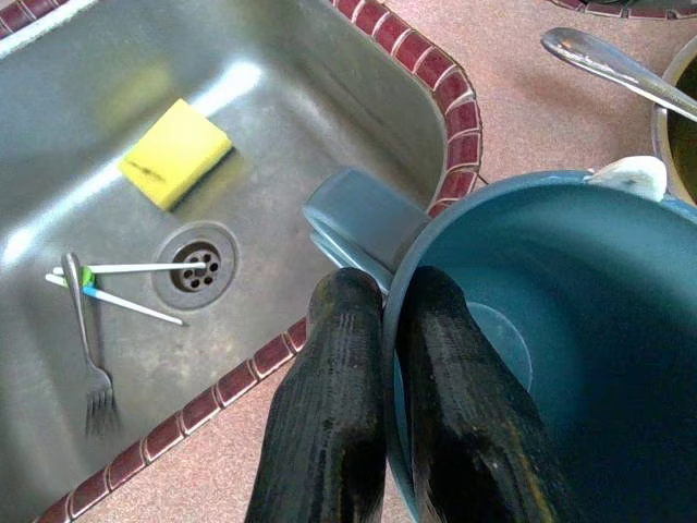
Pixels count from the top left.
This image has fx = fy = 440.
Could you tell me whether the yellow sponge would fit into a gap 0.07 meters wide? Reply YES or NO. NO
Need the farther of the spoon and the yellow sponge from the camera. the yellow sponge
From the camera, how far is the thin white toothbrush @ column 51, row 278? approximately 0.418 meters
